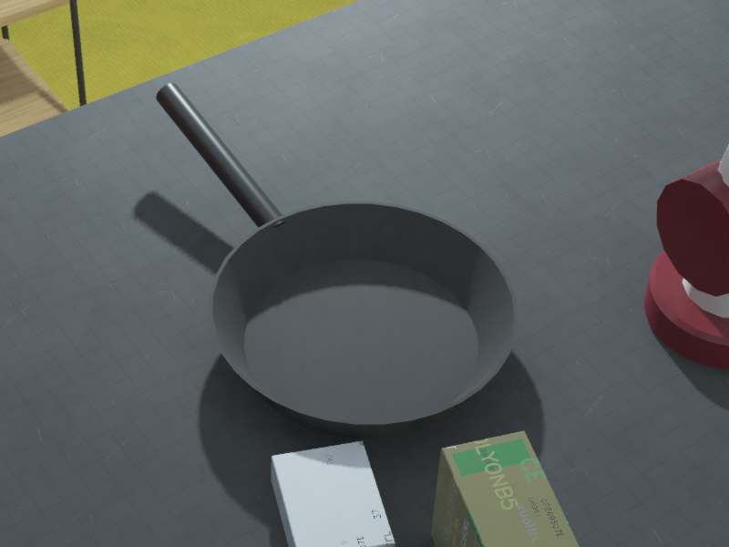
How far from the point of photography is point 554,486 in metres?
1.23

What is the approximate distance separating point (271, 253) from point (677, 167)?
39.0cm

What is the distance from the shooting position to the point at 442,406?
1.27m

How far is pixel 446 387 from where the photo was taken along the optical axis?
128.8cm

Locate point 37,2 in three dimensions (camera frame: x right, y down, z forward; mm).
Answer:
(-451, -374, 2296)

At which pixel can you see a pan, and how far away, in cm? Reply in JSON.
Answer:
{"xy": [352, 304], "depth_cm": 134.7}

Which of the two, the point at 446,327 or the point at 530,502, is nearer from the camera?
the point at 530,502

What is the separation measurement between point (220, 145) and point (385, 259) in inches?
6.64

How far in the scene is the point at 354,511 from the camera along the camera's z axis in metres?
1.17

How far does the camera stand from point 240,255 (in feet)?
4.36

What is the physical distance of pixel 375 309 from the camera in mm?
1344

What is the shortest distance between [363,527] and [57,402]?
0.27 meters

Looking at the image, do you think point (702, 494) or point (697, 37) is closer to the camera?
point (702, 494)

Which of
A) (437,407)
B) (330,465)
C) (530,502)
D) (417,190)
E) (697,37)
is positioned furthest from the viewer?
(697,37)

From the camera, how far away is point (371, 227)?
4.520ft

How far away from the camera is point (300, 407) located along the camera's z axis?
1.27 metres

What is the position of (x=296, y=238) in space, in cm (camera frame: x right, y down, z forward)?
(-5.6, -2.9, 136.5)

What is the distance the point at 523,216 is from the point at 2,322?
1.474ft
